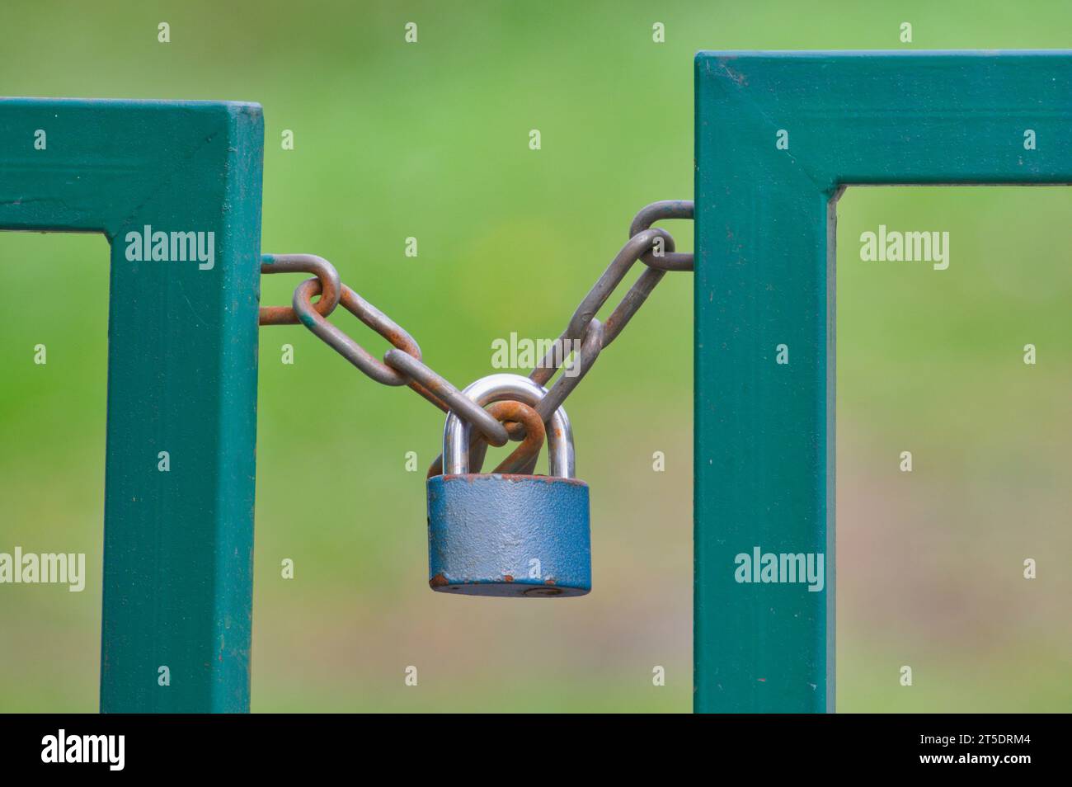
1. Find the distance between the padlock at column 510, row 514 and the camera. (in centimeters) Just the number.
87.1
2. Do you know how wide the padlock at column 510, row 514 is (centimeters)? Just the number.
5.6
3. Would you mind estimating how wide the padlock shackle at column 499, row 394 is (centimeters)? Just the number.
4.6
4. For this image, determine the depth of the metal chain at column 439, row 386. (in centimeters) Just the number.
89.4
